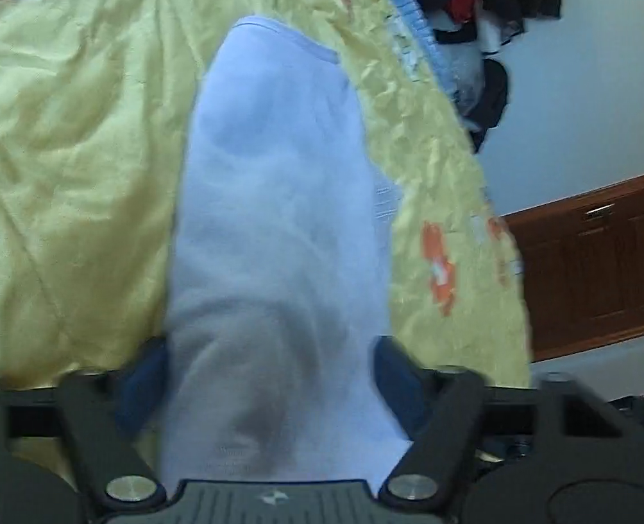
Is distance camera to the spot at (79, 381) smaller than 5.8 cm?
No.

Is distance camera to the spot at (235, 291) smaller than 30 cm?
Yes.

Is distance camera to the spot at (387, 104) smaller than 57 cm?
Yes.

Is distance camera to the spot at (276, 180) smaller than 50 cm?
Yes.

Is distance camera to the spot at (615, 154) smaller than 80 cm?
No.

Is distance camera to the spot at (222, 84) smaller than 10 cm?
No.

